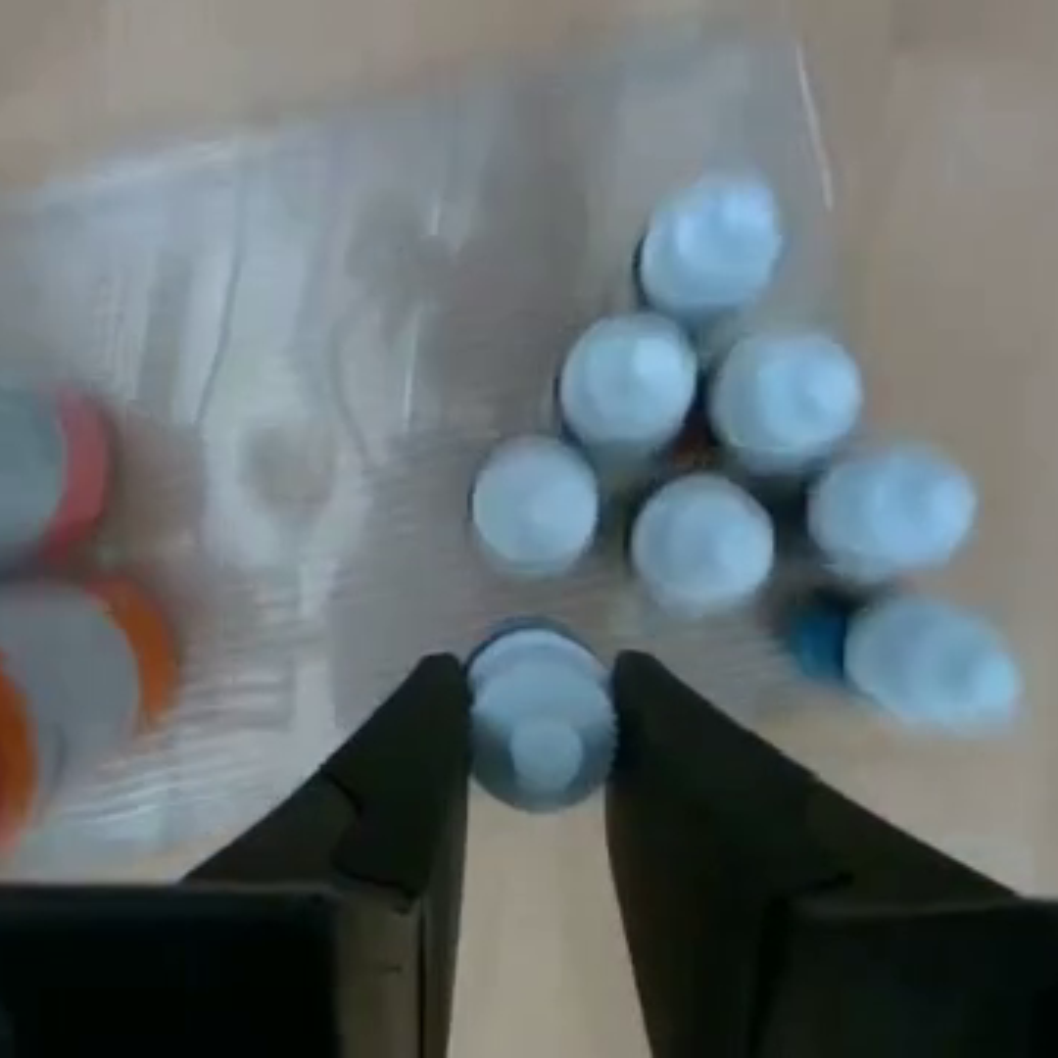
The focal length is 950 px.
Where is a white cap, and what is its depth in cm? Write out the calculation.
Pixel: (927, 650)
Edges: (923, 723), (943, 604)
Size in pixels = √((943 - 923)² + (723 - 604)²) = 121 px
Real size ≈ 1.8 cm
Distance from the camera = focal length × real size / size in pixels = 950 × 1.8 / 121 = 14.1 cm
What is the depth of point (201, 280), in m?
0.173
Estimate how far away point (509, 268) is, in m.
0.173
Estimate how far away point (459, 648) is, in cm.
17.4
